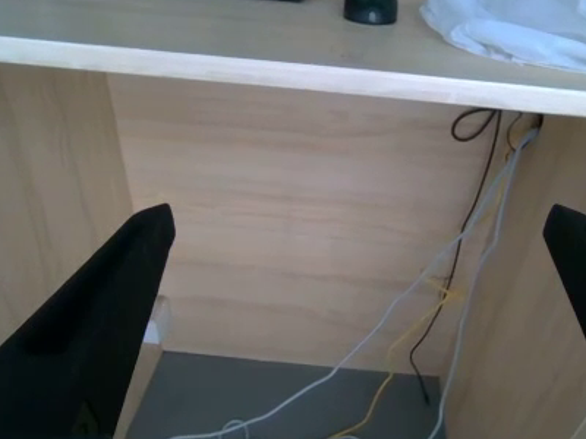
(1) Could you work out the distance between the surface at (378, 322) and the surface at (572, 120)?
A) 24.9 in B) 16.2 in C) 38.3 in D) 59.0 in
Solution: A) 24.9 in
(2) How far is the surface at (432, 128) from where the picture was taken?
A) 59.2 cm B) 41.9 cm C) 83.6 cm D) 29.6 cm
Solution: C) 83.6 cm
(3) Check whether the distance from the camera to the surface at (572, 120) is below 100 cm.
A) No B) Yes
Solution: B) Yes
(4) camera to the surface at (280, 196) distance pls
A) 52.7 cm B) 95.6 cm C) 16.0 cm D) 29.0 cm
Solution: B) 95.6 cm
